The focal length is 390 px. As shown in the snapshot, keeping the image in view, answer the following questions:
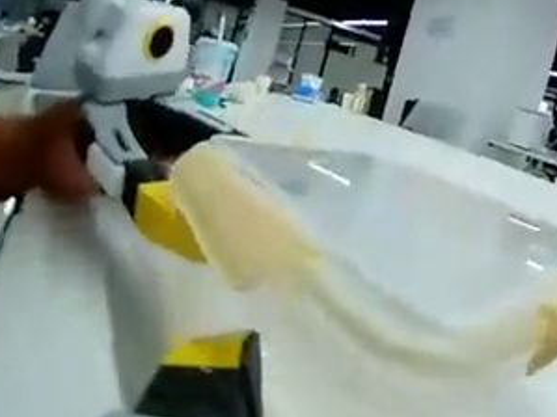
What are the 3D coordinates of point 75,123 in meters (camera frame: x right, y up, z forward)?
(-0.148, 0.052, 0.247)

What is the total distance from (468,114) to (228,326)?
304.3 centimetres

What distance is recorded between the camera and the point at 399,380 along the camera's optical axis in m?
0.17

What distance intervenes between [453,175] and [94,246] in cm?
68.8

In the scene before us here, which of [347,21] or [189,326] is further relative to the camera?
[347,21]

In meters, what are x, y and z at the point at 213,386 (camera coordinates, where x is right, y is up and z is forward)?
(-0.018, -0.041, 0.086)

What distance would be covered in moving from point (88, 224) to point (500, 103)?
10.834 feet

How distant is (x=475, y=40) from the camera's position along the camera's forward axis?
2637mm

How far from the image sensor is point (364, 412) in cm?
15.1

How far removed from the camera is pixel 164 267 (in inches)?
9.54

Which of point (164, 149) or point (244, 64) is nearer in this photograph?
point (164, 149)

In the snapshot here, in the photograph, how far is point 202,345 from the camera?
10.4cm

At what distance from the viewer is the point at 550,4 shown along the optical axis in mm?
2597

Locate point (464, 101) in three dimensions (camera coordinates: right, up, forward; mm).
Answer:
(1446, 852, 2759)

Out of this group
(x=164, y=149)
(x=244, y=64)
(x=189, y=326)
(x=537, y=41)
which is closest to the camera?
(x=189, y=326)

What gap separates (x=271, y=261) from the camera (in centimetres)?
11.3

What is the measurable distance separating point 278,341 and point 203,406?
12.0 cm

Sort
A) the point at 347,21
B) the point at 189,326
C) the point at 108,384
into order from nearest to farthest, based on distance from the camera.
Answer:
the point at 108,384
the point at 189,326
the point at 347,21

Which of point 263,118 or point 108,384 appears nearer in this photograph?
point 108,384

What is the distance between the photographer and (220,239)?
128 mm

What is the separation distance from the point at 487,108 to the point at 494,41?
1.854 feet

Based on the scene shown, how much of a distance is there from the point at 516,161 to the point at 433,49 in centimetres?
126.5

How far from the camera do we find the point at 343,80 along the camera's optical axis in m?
5.07
